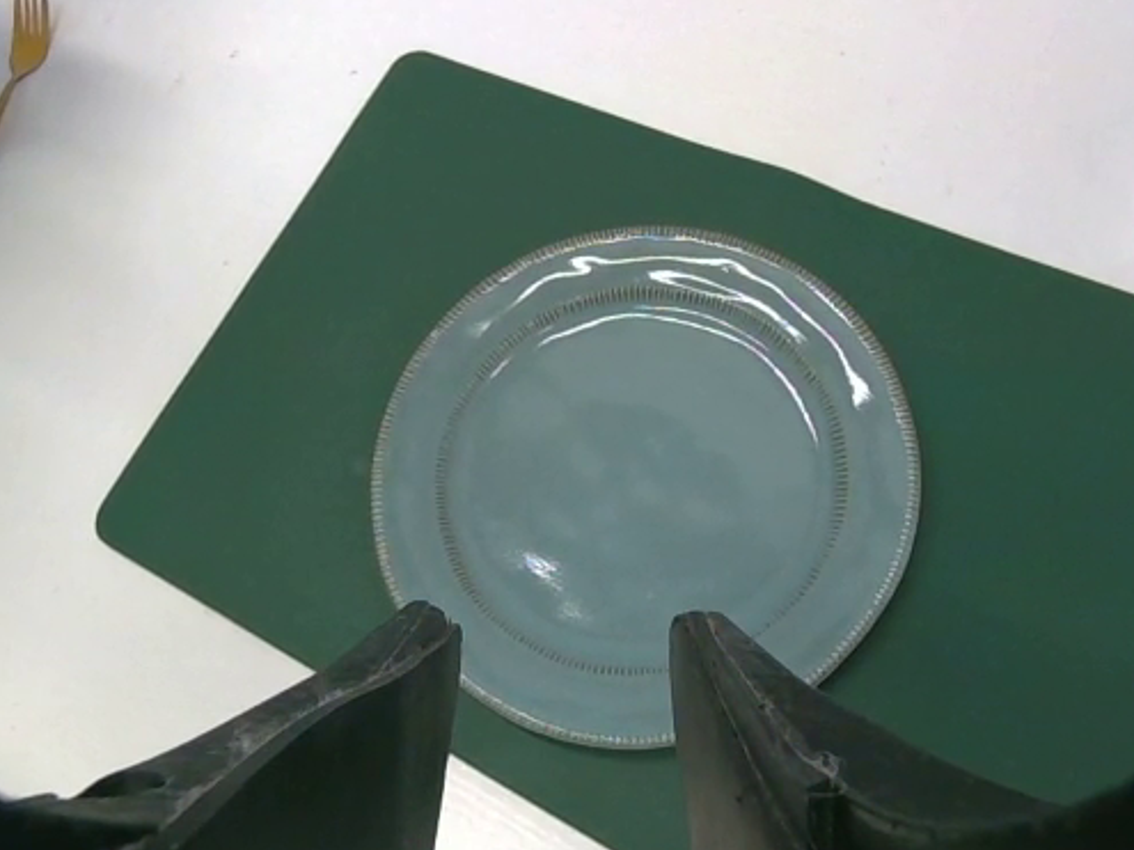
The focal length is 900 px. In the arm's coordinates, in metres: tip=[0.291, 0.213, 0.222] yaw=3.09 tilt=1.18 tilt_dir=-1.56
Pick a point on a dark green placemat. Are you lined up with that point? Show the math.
Dark green placemat: at (1109, 436)
Where the gripper would land if lowered straight down: (655, 723)
Error right in the image ≈ 0.183 m
Error up in the image ≈ 0.110 m
Image right, in the arm's axes = (cos(yaw), sin(yaw)) = (cos(3.09), sin(3.09)) = (-0.999, 0.052)
Image up, in the arm's axes = (-sin(yaw), cos(yaw)) = (-0.052, -0.999)
Move = error right × image right + error up × image up = 0.183 × (-0.999, 0.052) + 0.110 × (-0.052, -0.999) = (-0.189, -0.100) m
Target = tip + move = (0.291, 0.213) + (-0.189, -0.100) = (0.102, 0.113) m
Distance to move = √((-0.189)² + (-0.100)²) = 0.214 m
Lined up (within 0.02 m)? 0.214 ≥ 0.02, so no
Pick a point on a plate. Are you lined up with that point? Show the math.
Plate: at (651, 429)
Where the gripper would land if lowered straight down: (655, 723)
Error right in the image ≈ 0.001 m
Error up in the image ≈ 0.122 m
Image right, in the arm's axes = (cos(yaw), sin(yaw)) = (cos(3.09), sin(3.09)) = (-0.999, 0.052)
Image up, in the arm's axes = (-sin(yaw), cos(yaw)) = (-0.052, -0.999)
Move = error right × image right + error up × image up = 0.001 × (-0.999, 0.052) + 0.122 × (-0.052, -0.999) = (-0.007, -0.122) m
Target = tip + move = (0.291, 0.213) + (-0.007, -0.122) = (0.284, 0.091) m
Distance to move = √((-0.007)² + (-0.122)²) = 0.122 m
Lined up (within 0.02 m)? 0.122 ≥ 0.02, so no
